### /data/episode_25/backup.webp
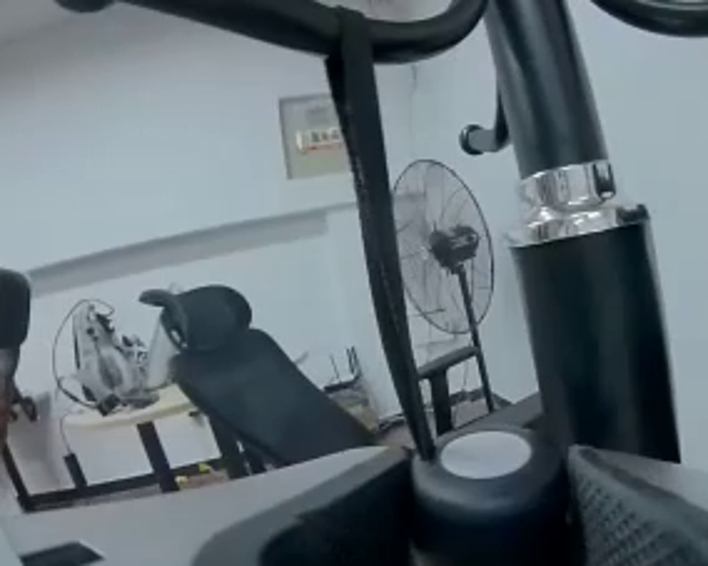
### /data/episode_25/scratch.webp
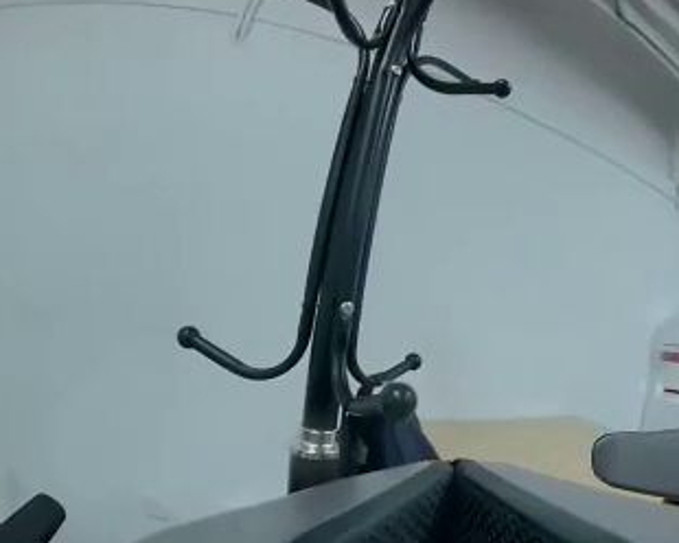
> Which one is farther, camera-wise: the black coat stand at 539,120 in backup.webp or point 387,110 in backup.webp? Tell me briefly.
Point 387,110 in backup.webp is more distant.
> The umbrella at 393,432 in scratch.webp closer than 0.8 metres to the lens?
yes
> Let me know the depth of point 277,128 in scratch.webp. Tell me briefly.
1.3 metres.
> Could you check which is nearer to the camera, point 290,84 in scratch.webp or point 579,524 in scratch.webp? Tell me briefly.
Point 579,524 in scratch.webp is the nearer one.
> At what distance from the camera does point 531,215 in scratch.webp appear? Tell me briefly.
1.4 metres.
